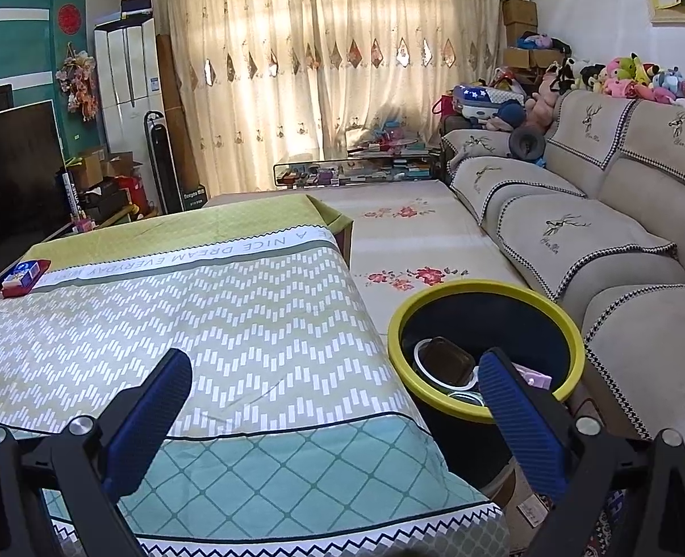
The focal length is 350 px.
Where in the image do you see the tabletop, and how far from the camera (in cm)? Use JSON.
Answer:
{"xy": [236, 339], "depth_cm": 32.8}

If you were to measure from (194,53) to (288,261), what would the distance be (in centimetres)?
290.8

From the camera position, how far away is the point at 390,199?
2194 millimetres

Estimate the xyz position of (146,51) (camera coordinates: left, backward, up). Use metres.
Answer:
(1.525, -1.967, 1.737)

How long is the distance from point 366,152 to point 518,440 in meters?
2.785

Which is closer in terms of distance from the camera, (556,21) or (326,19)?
(556,21)

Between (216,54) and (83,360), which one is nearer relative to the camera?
(83,360)

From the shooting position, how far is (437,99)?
8.470ft

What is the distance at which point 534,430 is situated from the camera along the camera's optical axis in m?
0.073

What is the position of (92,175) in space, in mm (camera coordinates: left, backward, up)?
(1641, -1788, 646)

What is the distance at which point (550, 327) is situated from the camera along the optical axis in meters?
0.390

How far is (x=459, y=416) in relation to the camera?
28.7cm

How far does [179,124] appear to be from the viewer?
2565 millimetres

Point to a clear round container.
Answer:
(424, 364)

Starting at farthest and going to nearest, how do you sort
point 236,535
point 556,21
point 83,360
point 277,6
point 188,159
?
point 188,159
point 277,6
point 556,21
point 83,360
point 236,535

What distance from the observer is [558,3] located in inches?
62.51

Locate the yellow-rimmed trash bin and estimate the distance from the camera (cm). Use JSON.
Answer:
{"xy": [484, 333], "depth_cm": 46.6}

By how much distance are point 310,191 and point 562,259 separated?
1901 mm

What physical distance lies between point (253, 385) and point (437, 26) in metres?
3.011

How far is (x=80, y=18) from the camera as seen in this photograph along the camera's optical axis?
5.115 ft

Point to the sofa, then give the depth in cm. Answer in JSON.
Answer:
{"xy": [621, 248], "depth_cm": 84.5}
